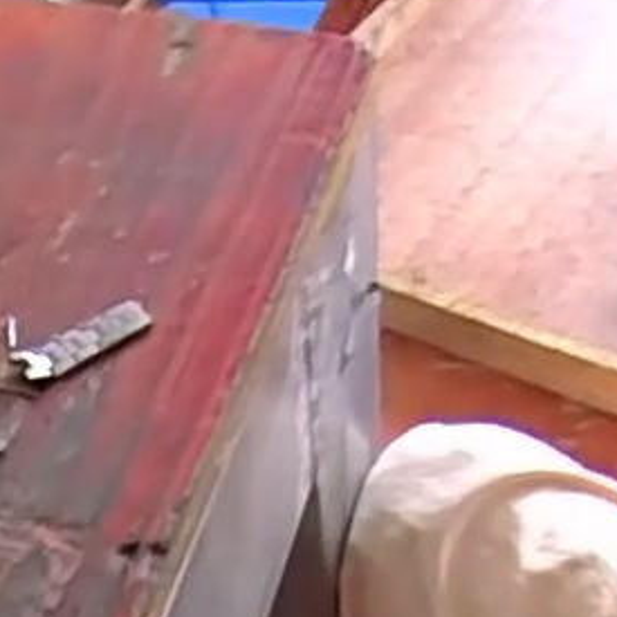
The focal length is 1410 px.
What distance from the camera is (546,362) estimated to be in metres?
0.653

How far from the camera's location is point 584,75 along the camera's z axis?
2.772 ft

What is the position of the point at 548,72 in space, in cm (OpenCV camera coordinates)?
(14.3, -14.0, 84.2)

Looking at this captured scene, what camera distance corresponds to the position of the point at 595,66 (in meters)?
0.852

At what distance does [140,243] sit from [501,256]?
0.341 m

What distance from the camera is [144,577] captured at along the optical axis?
1.074 feet

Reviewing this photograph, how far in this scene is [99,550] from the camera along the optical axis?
1.090ft

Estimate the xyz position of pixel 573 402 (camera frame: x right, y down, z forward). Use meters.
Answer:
(0.123, 0.044, 0.651)

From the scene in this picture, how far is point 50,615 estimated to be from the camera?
1.049 ft

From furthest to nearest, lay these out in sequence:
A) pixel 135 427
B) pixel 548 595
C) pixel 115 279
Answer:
pixel 548 595, pixel 115 279, pixel 135 427

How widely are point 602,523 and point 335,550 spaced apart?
4.19 inches

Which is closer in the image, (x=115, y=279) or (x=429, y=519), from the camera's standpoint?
(x=115, y=279)

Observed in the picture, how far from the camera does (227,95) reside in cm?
46.8

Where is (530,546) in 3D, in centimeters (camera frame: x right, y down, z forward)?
(8.3, 8.9, 52.1)

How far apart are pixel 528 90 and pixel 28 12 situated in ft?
1.290

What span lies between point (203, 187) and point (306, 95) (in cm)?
5.6

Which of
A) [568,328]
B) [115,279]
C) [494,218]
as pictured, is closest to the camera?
[115,279]

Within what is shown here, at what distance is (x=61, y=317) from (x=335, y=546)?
7.90 inches

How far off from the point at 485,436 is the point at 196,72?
0.630 feet

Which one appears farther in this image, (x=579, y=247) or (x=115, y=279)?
(x=579, y=247)

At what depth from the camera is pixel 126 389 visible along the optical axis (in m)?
0.371

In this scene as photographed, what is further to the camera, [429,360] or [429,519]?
[429,360]

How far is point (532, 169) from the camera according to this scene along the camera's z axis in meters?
0.777
